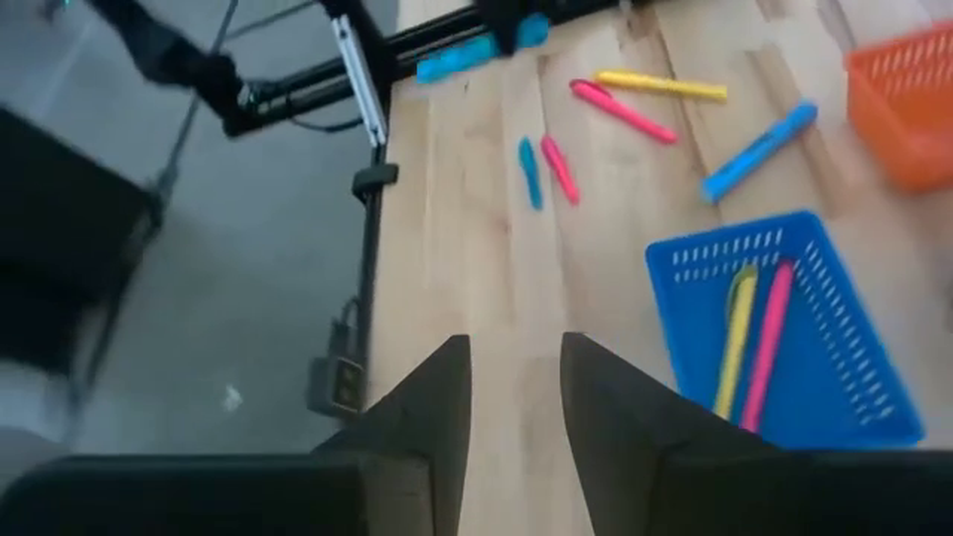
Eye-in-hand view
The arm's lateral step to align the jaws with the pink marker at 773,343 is twenty centimetres right.
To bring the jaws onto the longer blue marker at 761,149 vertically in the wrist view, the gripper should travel one centimetre up.
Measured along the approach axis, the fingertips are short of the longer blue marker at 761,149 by thirty-one centimetres.
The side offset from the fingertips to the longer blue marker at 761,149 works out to twenty-three centimetres right.
